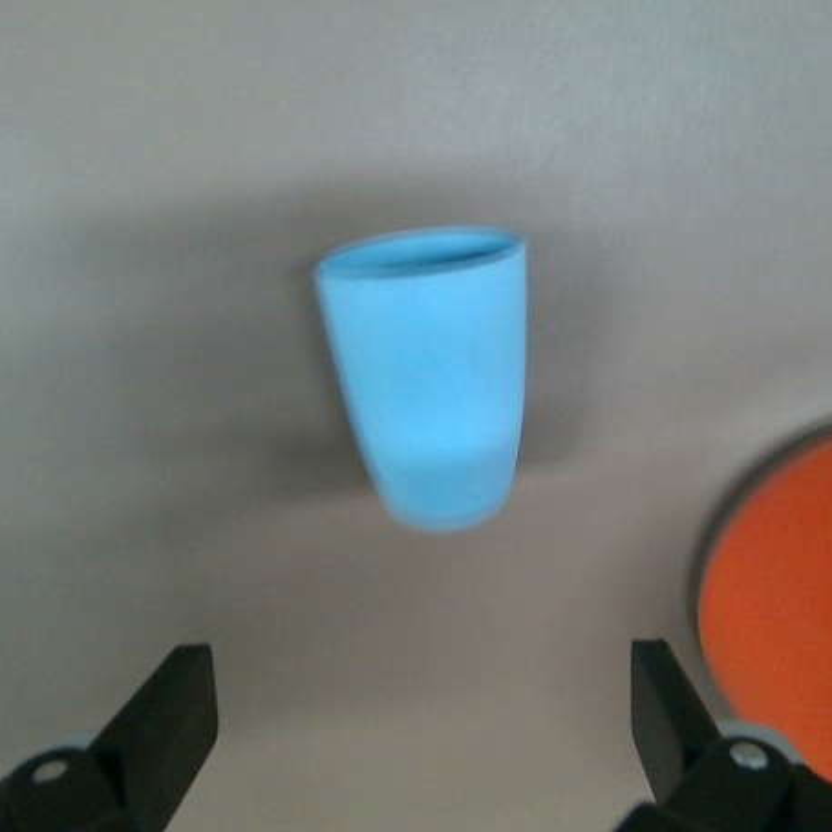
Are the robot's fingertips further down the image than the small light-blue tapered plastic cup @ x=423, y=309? Yes.
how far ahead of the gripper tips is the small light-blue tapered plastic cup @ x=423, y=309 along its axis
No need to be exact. 0.08 m or so.
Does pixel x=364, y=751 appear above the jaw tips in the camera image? No.
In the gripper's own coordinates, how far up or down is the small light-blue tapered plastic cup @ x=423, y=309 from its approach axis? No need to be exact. Move the gripper 0.08 m up.
